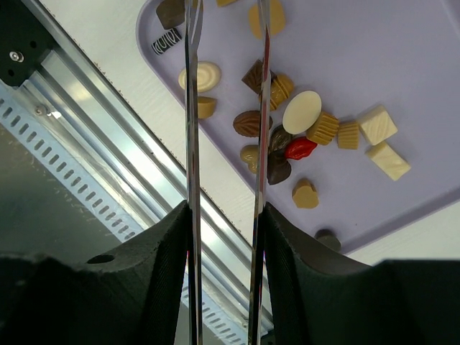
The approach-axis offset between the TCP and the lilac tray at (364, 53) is 143 mm.
